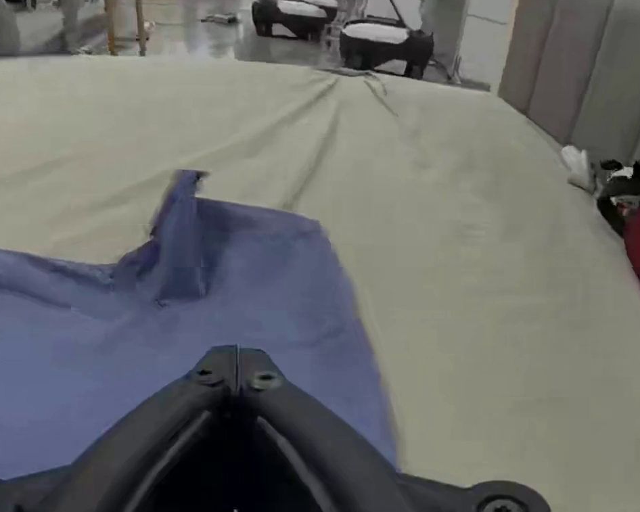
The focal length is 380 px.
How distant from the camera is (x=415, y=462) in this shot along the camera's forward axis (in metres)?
0.23

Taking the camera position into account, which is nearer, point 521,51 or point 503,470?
point 503,470

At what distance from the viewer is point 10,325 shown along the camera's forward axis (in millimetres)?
219

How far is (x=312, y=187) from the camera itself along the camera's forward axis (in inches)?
17.42

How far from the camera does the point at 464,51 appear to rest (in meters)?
2.58

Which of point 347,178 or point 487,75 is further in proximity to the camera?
point 487,75

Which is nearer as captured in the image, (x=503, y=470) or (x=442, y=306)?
(x=503, y=470)

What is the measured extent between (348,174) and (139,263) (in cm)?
28.6

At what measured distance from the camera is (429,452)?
23.7 cm

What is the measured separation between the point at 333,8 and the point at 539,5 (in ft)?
10.55

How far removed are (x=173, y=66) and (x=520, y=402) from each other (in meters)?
0.84

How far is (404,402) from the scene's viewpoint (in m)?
0.26

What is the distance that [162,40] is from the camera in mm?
2918

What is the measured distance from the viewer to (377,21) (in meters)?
2.60

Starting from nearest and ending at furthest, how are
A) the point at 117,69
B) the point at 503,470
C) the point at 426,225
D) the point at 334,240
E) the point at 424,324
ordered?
the point at 503,470 < the point at 424,324 < the point at 334,240 < the point at 426,225 < the point at 117,69

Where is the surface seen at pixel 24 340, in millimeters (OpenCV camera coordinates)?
(-203, 71, 216)

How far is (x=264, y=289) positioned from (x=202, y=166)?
8.31 inches

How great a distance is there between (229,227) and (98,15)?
134.3 cm

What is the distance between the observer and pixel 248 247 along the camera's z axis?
329 millimetres

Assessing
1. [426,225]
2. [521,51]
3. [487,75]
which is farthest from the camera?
[487,75]

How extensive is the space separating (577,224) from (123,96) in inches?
29.87

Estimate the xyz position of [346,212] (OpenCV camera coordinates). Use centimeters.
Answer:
(2.9, -4.7, 41.6)

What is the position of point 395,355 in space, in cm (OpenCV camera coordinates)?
(5.9, 7.7, 29.1)
